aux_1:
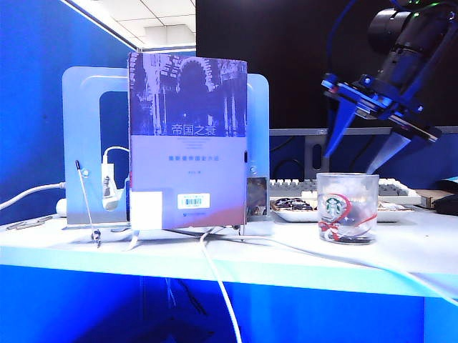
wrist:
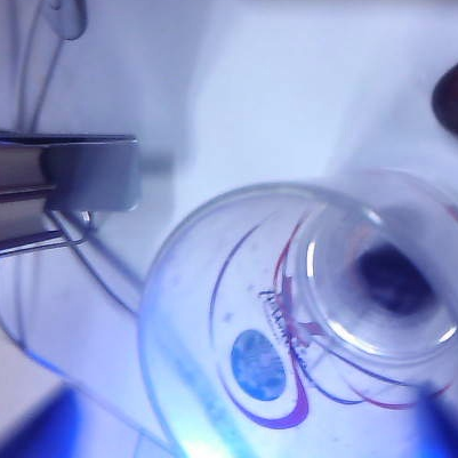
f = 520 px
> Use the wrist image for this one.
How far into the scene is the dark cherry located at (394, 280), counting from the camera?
About 0.187 m.
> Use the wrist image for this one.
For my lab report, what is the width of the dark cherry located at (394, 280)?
I'd put it at 0.027 m.
